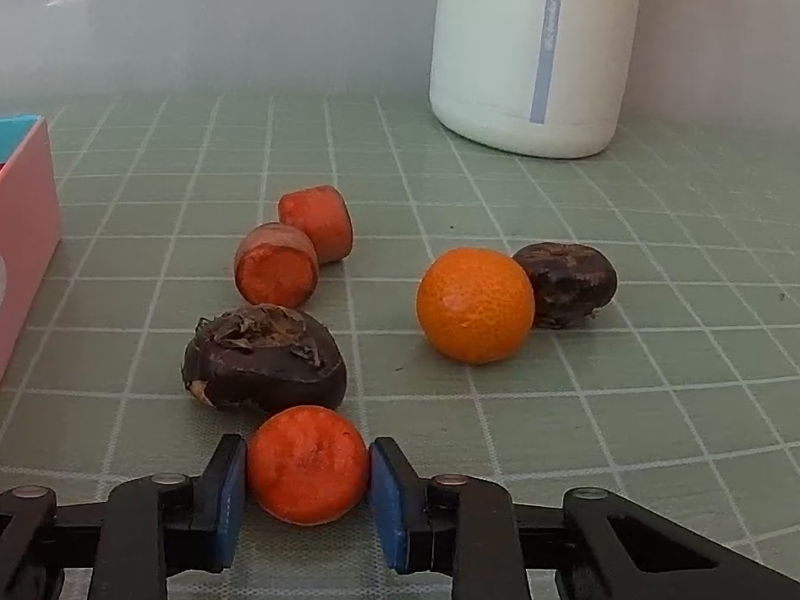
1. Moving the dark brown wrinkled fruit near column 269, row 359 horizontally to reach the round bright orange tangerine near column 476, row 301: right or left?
Right
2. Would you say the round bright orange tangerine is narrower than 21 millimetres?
No
